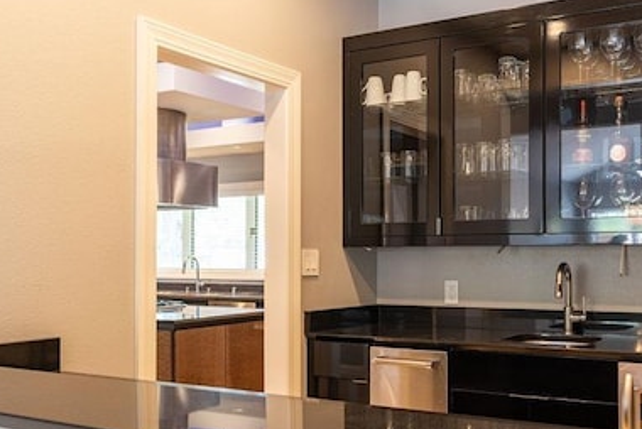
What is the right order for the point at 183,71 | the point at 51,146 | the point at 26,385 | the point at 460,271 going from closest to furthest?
1. the point at 26,385
2. the point at 51,146
3. the point at 460,271
4. the point at 183,71

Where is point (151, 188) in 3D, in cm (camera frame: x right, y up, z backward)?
(-55, 8, -246)

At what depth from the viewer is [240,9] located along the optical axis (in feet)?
9.61

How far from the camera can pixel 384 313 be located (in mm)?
3674

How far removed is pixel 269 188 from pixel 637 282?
165cm

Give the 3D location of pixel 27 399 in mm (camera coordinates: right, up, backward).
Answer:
(-482, -307, -1232)

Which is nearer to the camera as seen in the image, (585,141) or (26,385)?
(26,385)

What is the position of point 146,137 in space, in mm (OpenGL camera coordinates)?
(-567, 248, -2462)

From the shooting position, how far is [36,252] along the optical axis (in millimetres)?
2157

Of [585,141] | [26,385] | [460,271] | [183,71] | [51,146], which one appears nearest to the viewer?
[26,385]

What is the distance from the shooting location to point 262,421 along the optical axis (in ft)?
3.43

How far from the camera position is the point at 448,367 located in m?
2.83

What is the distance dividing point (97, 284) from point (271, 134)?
1.17m

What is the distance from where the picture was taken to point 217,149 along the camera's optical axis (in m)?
7.10

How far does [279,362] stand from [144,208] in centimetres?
104

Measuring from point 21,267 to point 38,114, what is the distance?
44 centimetres

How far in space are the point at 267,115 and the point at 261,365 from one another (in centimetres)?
176

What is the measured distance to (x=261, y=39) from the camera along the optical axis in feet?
9.97

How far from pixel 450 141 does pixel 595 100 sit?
647 mm

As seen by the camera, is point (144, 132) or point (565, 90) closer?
point (144, 132)

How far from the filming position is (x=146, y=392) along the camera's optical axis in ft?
4.22

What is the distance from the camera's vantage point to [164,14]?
2.58 meters

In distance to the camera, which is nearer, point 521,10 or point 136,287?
point 136,287
